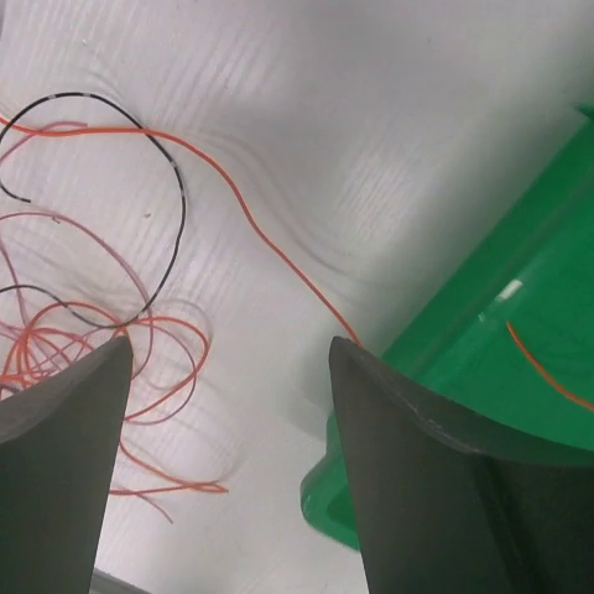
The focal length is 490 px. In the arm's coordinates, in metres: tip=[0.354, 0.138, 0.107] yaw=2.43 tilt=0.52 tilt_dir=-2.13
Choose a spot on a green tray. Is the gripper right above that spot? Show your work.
Green tray: pixel (563, 285)
Where the gripper would land: (253, 252)
Gap right in the picture ~ 0.156 m
Gap up in the picture ~ -0.014 m
Picture right, in the arm's axes = (cos(yaw), sin(yaw)) = (cos(2.43), sin(2.43)) = (-0.757, 0.653)
Picture up, in the arm's axes = (-sin(yaw), cos(yaw)) = (-0.653, -0.757)
Move = gap right * picture right + gap up * picture up = 0.156 * (-0.757, 0.653) + (-0.014) * (-0.653, -0.757) = (-0.109, 0.112) m
New position = tip + move = (0.354, 0.138) + (-0.109, 0.112) = (0.245, 0.250) m
Distance to move = sqrt((-0.109)**2 + 0.112**2) = 0.156 m
Lined up (within 0.02 m)? 0.156 >= 0.02, so no
